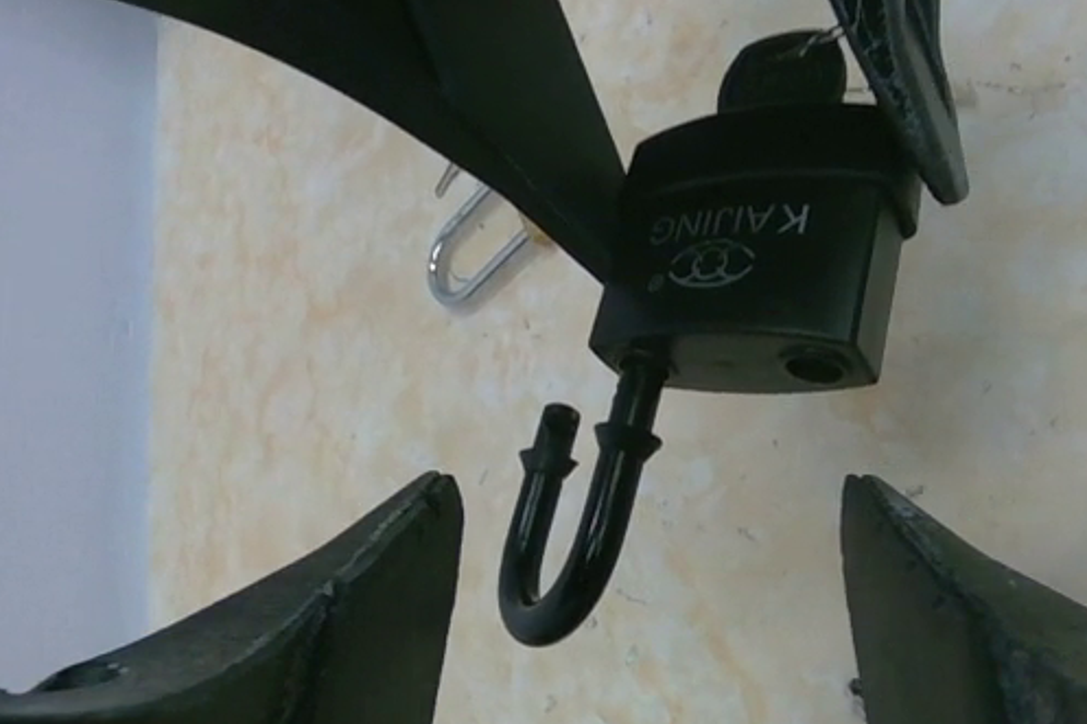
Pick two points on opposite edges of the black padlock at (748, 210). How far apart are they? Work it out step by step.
Real span ≈ 5.5 cm
Edges: (624, 185), (901, 242)
Span in pixels = √((901 - 624)² + (242 - 185)²) = 283 px
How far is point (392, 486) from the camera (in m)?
0.47
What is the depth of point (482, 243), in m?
0.46
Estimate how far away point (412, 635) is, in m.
0.12
